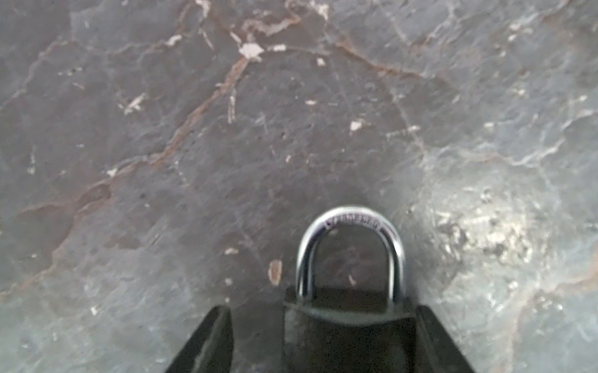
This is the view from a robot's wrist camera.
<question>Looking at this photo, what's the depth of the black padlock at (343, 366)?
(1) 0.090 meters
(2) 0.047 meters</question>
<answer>1</answer>
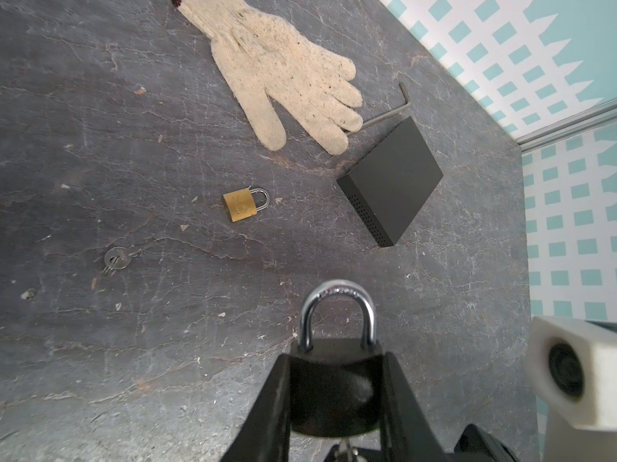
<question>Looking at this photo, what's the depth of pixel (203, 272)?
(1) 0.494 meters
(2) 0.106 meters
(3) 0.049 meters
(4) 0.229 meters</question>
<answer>4</answer>
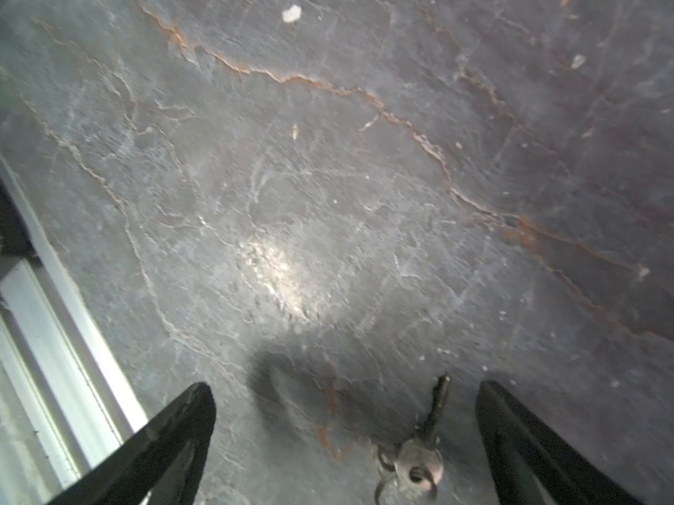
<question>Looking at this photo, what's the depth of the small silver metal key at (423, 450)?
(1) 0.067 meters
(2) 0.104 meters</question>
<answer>2</answer>
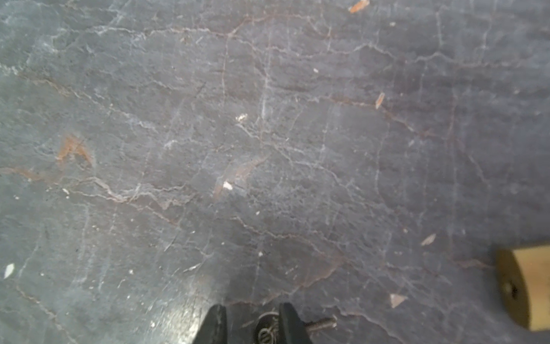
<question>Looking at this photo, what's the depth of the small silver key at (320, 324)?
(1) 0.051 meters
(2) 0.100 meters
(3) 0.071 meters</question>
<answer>2</answer>
